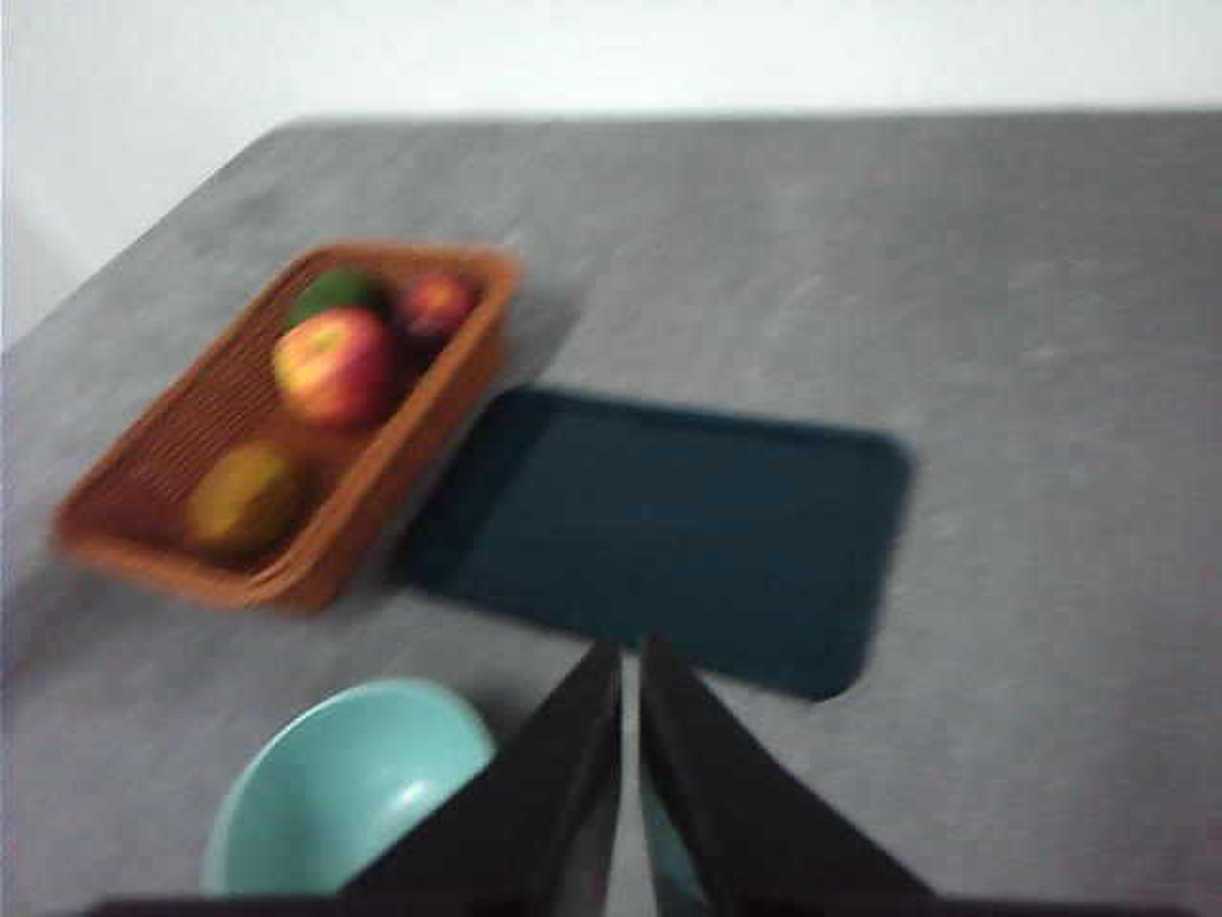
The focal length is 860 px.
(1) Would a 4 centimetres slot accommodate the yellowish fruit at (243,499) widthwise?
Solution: No.
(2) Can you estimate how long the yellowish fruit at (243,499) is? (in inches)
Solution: around 3.0 inches
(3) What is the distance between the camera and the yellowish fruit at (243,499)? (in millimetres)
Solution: 488 millimetres, roughly.
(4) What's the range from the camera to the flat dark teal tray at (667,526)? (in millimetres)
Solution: It's roughly 469 millimetres from the lens.
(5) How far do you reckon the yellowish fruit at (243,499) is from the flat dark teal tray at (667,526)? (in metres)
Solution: They're about 0.240 metres apart.
